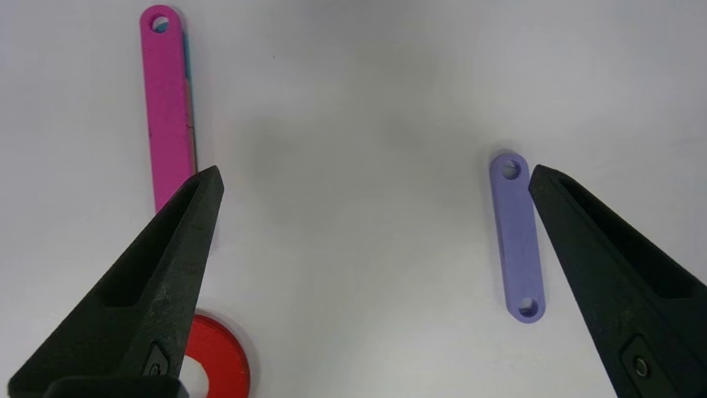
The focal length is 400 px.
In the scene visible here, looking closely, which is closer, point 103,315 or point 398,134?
point 103,315

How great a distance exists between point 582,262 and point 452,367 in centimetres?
13.9

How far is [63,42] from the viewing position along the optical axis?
21.1 cm

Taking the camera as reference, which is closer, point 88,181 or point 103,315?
point 103,315

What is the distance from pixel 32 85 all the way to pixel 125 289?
0.202 meters

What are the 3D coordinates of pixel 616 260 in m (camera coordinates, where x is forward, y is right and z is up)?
(0.082, 0.055, -0.013)

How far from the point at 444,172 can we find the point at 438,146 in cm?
1.4

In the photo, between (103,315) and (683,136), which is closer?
(103,315)

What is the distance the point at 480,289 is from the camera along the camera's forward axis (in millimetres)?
210

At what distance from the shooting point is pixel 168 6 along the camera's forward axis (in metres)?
0.195

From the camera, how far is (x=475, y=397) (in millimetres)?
212

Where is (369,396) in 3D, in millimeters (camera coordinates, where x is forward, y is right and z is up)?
(213, 9, -106)

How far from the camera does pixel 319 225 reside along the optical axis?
0.690 feet

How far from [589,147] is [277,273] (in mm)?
177

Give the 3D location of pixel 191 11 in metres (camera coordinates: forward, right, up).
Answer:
(0.209, -0.086, 0.100)

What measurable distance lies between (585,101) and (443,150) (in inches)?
3.07

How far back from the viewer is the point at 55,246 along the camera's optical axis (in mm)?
214

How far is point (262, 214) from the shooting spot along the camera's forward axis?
8.29 inches

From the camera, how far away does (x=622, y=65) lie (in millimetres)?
205

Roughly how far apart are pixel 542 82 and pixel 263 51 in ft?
0.484

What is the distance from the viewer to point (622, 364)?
82mm
